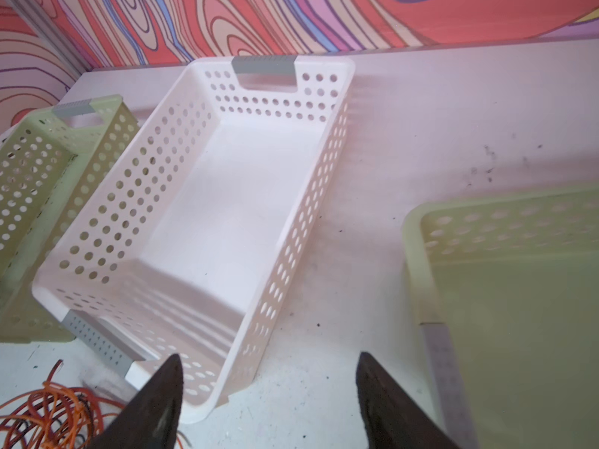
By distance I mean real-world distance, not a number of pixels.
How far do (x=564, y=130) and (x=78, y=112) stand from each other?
566 millimetres

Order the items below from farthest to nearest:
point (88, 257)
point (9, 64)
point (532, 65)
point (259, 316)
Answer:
point (9, 64) → point (532, 65) → point (88, 257) → point (259, 316)

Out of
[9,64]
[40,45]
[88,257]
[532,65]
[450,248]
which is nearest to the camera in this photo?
[450,248]

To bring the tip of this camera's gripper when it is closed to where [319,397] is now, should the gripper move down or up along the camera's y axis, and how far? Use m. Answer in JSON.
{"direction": "down", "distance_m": 0.077}

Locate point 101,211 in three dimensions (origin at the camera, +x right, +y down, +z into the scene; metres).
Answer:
(-0.207, -0.013, 0.235)

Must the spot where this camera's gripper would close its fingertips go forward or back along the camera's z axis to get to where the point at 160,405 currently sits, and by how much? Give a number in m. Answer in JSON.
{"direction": "back", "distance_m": 0.025}

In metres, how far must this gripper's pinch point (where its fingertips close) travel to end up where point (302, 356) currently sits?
0.134

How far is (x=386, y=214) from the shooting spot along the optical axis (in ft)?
0.852

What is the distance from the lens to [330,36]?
1.325 ft

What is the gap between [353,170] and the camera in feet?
0.949

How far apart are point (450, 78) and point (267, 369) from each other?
1.191ft

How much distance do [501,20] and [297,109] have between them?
0.274 m

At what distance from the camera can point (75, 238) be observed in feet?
0.715

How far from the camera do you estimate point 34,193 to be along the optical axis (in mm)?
350

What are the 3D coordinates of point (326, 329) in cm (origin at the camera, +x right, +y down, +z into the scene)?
(2.1, 8.5, 22.2)

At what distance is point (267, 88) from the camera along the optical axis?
29.3 centimetres

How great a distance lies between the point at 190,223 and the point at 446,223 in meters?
0.254

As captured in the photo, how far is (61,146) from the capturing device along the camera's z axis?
384 millimetres

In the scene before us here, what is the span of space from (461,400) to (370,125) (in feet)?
0.872

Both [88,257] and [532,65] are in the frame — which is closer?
[88,257]

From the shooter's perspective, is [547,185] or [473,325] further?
[547,185]

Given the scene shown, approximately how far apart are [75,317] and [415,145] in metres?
0.351

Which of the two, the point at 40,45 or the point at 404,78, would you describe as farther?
the point at 40,45

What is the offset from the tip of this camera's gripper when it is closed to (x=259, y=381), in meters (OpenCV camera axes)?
(-0.021, 0.075, 0.118)

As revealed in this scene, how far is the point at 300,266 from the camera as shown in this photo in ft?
0.817

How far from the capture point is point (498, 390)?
0.189 meters

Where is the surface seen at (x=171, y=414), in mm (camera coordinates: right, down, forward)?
(-42, 58, 77)
